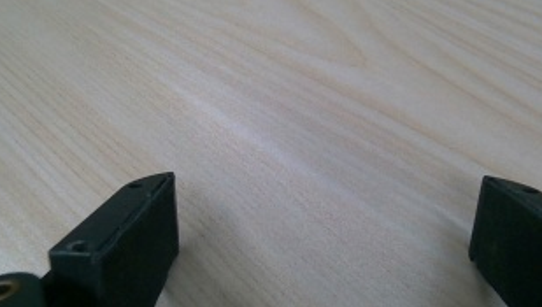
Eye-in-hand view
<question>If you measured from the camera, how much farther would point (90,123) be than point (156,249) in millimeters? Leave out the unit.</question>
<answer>52</answer>
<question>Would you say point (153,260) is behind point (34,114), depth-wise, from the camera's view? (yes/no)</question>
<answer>no</answer>
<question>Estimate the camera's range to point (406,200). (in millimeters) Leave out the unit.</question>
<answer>108</answer>
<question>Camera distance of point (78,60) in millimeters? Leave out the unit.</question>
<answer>141</answer>
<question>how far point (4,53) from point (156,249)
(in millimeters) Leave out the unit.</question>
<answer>117</answer>
